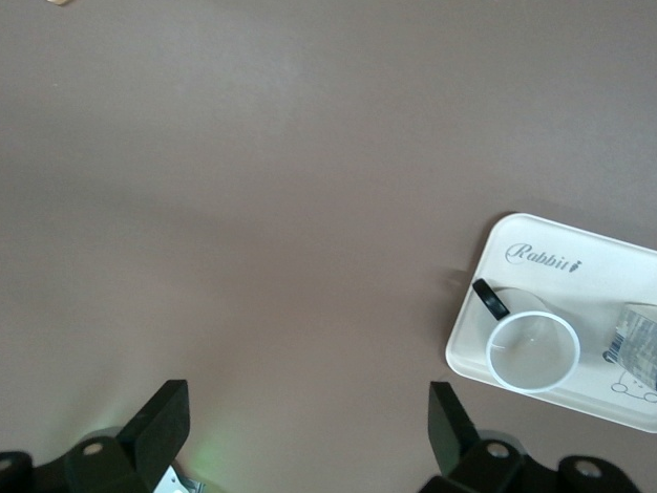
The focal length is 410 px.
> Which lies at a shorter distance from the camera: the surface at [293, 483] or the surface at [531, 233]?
the surface at [531, 233]
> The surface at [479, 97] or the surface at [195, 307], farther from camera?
the surface at [195, 307]
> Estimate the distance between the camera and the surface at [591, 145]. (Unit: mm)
449 millimetres
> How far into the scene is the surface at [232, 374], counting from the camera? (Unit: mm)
579 millimetres
